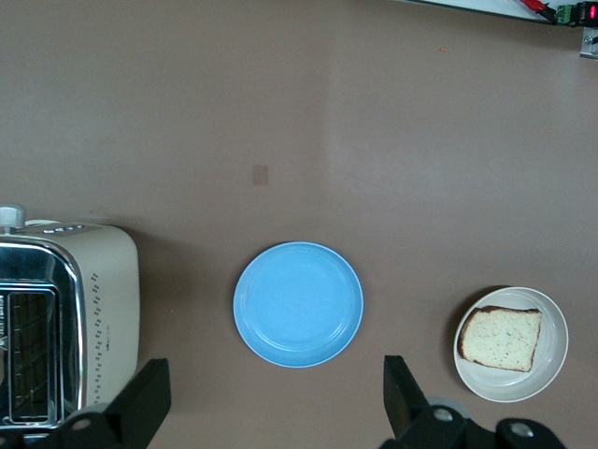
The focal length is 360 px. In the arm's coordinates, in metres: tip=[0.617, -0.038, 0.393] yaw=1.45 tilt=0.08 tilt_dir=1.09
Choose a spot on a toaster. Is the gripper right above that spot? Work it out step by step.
Toaster: at (69, 275)
Where the gripper would land: (276, 239)
Error right in the image ≈ -0.212 m
Error up in the image ≈ -0.005 m
Image right, in the arm's axes = (cos(yaw), sin(yaw)) = (cos(1.45), sin(1.45)) = (0.121, 0.993)
Image up, in the arm's axes = (-sin(yaw), cos(yaw)) = (-0.993, 0.121)
Move = error right * image right + error up * image up = -0.212 * (0.121, 0.993) + (-0.005) * (-0.993, 0.121) = (-0.021, -0.211) m
Goal = tip + move = (0.617, -0.038) + (-0.021, -0.211) = (0.596, -0.249) m
Distance to move = sqrt((-0.021)^2 + (-0.211)^2) = 0.212 m
Lined up (within 0.02 m)? 0.212 >= 0.02, so no
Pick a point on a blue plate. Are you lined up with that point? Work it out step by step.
Blue plate: at (297, 309)
Where the gripper would land: (276, 239)
Error right in the image ≈ 0.030 m
Error up in the image ≈ -0.110 m
Image right, in the arm's axes = (cos(yaw), sin(yaw)) = (cos(1.45), sin(1.45)) = (0.121, 0.993)
Image up, in the arm's axes = (-sin(yaw), cos(yaw)) = (-0.993, 0.121)
Move = error right * image right + error up * image up = 0.030 * (0.121, 0.993) + (-0.110) * (-0.993, 0.121) = (0.113, 0.016) m
Goal = tip + move = (0.617, -0.038) + (0.113, 0.016) = (0.730, -0.022) m
Distance to move = sqrt(0.113^2 + 0.016^2) = 0.114 m
Lined up (within 0.02 m)? 0.114 >= 0.02, so no
